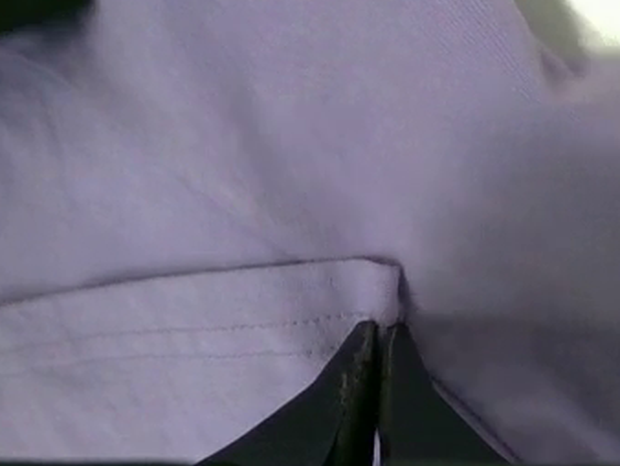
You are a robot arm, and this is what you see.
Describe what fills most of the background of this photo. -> Pale purple-grey fabric with soft folds fills most of the view.
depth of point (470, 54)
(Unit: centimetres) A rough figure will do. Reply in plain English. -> Measured from the camera, point (470, 54) is 12 centimetres away.
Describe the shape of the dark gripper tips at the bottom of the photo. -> Tapered to a point
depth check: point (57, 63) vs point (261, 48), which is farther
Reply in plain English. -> Of point (57, 63) and point (261, 48), the more remote from the camera is point (57, 63).
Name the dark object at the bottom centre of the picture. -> A gripper's fingers
